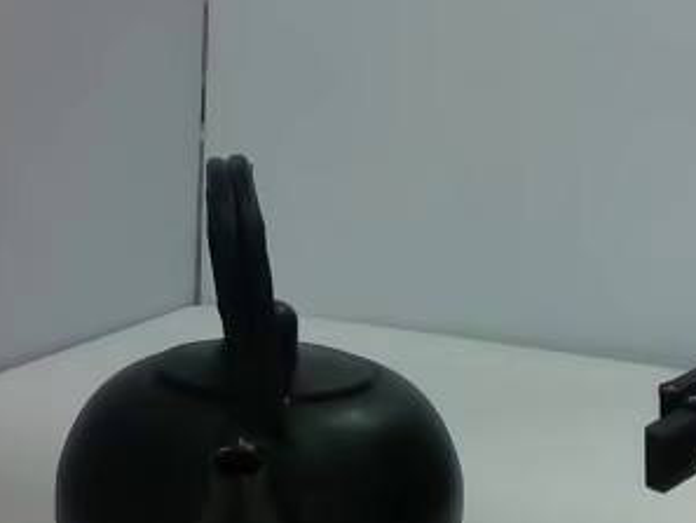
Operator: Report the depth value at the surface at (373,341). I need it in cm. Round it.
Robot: 89 cm or so.
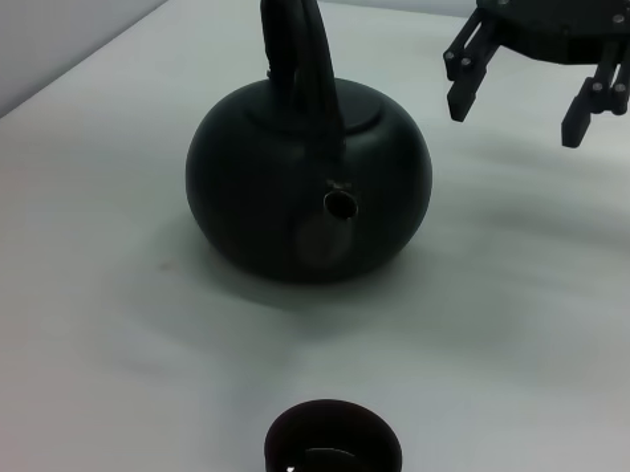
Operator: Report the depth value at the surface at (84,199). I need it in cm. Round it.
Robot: 50 cm or so.
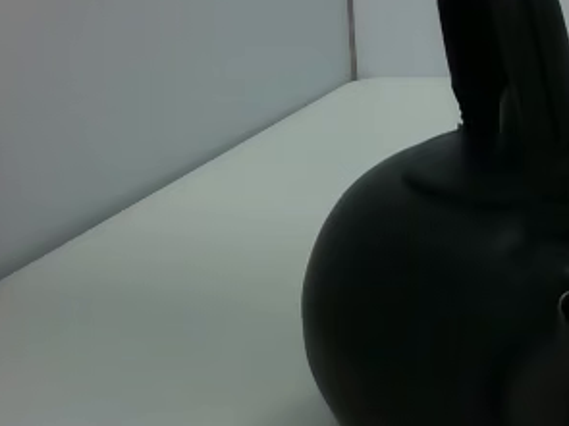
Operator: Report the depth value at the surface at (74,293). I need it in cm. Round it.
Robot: 49 cm or so.
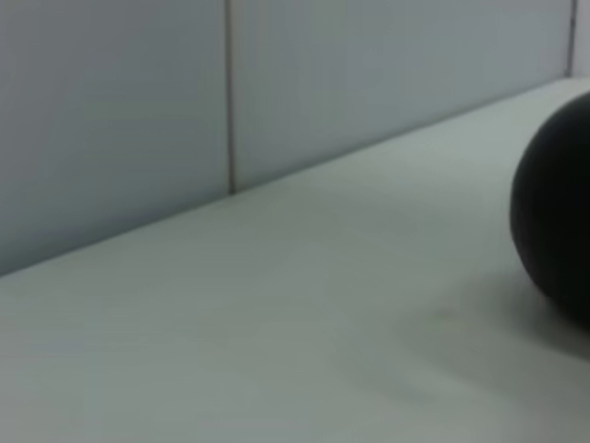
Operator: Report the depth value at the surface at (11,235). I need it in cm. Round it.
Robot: 51 cm or so.
